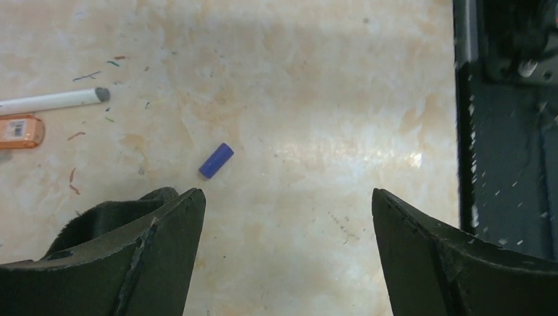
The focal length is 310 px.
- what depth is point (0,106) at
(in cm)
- Its depth is about 26.2 cm.
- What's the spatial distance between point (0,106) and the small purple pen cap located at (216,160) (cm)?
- It's about 18.4 cm.
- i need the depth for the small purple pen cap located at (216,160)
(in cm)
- Close to 25.7 cm.
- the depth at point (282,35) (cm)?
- The depth is 29.2 cm.
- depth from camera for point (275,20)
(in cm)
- It's roughly 29.6 cm from the lens.
